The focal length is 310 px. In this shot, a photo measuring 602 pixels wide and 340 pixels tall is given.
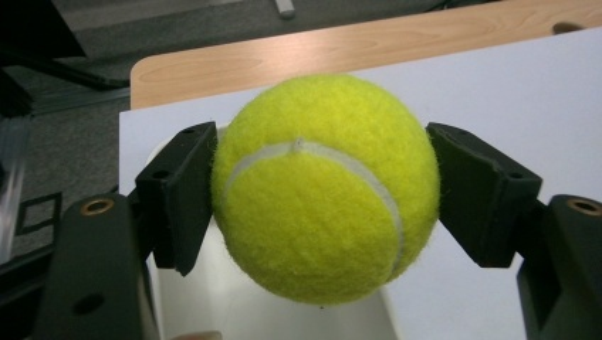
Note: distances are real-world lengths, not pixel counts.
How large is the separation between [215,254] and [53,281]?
0.18m

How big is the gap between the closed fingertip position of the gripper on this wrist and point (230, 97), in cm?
22.4

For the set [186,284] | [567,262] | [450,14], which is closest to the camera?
[567,262]

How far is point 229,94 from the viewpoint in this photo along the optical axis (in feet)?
1.02

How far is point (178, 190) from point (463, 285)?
0.22 m

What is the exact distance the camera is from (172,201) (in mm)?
76

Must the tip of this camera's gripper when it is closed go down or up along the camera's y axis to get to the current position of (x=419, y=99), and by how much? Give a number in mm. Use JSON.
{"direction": "up", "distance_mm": 67}

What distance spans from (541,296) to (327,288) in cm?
4.9

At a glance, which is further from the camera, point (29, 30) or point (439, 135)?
point (29, 30)

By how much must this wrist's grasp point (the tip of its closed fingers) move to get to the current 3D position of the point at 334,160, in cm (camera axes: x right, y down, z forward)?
(0.3, 0.2, -3.2)

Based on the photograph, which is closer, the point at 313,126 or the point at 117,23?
the point at 313,126

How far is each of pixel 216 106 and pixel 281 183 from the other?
0.24 meters

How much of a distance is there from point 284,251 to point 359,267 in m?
0.02

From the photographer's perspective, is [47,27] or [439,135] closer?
[439,135]

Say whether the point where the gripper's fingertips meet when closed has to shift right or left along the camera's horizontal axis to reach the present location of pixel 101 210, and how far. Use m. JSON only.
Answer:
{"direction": "left", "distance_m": 0.051}

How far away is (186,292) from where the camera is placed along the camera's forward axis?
202 millimetres

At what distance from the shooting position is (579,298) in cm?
5.4

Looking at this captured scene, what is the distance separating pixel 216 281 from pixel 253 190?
0.522ft

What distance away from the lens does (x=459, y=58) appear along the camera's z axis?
34.5cm

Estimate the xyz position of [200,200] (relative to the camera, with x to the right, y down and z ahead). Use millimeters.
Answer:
(-30, 9, 92)

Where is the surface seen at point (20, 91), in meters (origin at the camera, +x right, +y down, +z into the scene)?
(-1.018, -0.287, 1.111)

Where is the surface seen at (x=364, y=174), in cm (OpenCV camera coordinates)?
(1.6, 0.1, 7.6)

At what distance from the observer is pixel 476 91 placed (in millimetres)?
320

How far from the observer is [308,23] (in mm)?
1451

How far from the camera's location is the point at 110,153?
1079 millimetres

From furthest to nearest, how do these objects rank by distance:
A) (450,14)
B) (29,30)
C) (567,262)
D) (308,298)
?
(29,30)
(450,14)
(308,298)
(567,262)

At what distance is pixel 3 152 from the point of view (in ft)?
3.36
